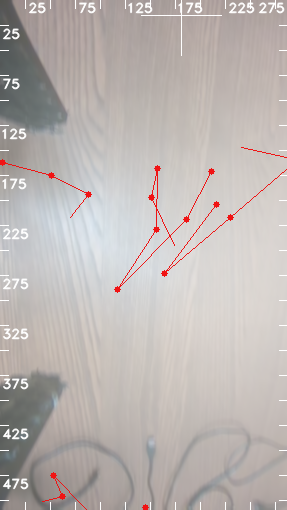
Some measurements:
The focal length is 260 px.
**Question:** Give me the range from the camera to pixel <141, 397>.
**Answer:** ~46.9cm

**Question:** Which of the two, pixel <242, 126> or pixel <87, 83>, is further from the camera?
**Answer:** pixel <242, 126>

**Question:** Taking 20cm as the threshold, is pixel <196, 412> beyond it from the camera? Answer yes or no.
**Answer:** yes

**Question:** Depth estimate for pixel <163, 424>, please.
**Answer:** ~49.7cm

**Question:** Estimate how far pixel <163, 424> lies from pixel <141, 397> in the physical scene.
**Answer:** ~8.4cm

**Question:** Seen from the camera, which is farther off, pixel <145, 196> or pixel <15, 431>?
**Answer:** pixel <145, 196>

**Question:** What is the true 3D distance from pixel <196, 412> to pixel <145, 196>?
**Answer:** ~43.4cm

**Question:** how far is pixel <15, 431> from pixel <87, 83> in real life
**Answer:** ~38.1cm

